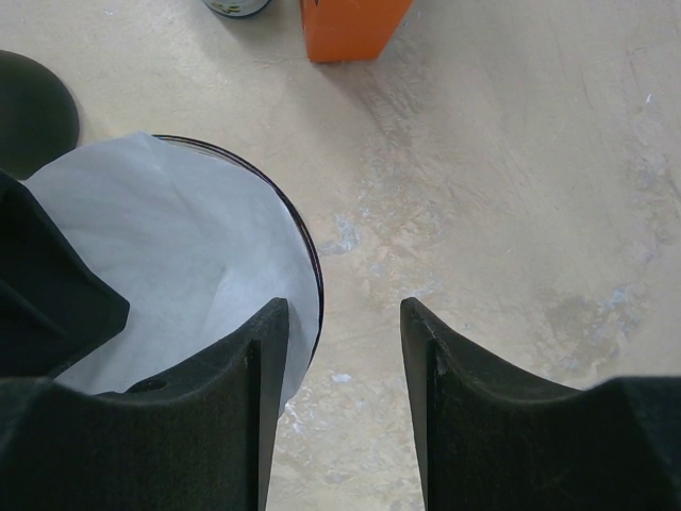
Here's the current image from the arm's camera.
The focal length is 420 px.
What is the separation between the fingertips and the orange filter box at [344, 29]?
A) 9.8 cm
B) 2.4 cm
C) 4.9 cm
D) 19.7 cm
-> D
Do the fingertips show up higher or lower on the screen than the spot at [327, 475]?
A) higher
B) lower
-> A
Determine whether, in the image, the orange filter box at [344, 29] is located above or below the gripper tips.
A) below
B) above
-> B
